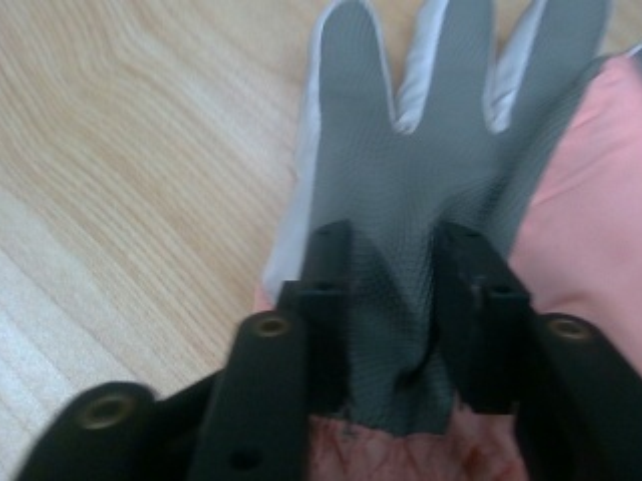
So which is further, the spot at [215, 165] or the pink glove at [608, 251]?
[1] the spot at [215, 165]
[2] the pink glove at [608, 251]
1
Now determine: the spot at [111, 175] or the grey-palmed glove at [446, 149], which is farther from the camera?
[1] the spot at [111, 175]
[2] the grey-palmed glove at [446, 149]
1
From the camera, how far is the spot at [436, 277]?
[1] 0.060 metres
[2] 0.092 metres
2
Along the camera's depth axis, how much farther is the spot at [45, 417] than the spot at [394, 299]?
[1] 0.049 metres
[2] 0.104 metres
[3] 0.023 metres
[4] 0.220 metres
3
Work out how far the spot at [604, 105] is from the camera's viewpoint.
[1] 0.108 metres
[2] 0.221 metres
1
